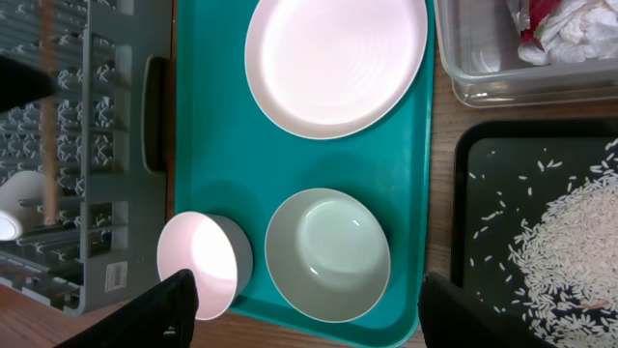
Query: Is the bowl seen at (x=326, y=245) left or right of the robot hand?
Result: The answer is right.
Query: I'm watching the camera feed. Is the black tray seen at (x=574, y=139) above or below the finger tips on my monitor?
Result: In the image, the black tray seen at (x=574, y=139) is above the finger tips.
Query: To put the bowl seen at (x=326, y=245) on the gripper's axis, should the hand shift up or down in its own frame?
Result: In gripper coordinates, pointing straight at the bowl seen at (x=326, y=245) requires the gripper to move down.
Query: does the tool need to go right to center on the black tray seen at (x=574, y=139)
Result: Yes
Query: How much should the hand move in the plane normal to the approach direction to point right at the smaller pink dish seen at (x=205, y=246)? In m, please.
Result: It's 0.127 m left and 0.173 m down in the gripper's frame.
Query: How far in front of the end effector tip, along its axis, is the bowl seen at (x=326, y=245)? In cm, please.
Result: Still 18.9 cm.
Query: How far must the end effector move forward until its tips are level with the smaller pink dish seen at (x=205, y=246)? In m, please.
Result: Close to 0.241 m.
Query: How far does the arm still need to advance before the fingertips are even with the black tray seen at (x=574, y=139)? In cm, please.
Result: Estimated 15.5 cm.
